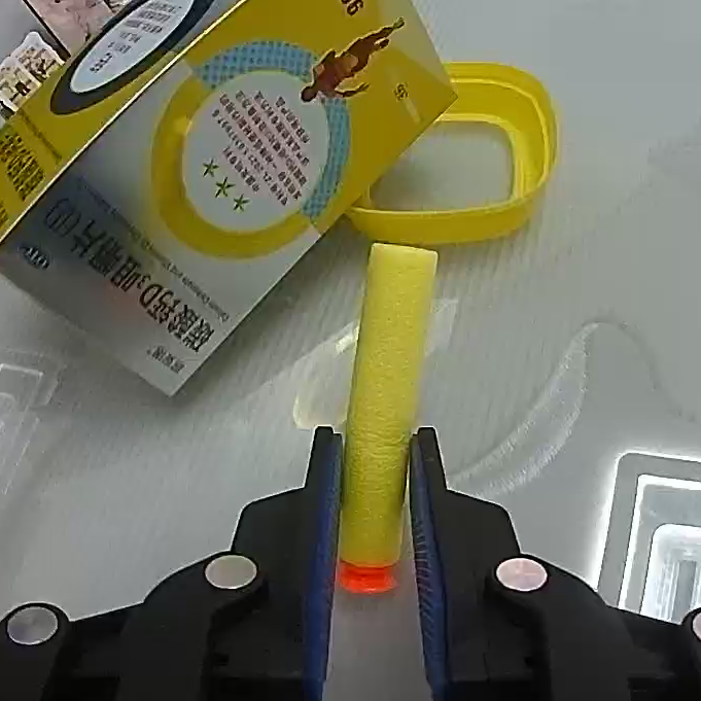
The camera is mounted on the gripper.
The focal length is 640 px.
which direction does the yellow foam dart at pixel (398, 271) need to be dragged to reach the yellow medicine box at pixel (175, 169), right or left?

left

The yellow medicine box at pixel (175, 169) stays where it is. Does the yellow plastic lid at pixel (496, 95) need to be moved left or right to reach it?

left

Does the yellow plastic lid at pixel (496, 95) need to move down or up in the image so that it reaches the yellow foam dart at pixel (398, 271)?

down

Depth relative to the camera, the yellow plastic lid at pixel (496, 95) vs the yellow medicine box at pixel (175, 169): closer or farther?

farther

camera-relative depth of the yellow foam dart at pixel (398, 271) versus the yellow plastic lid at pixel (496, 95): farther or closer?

closer

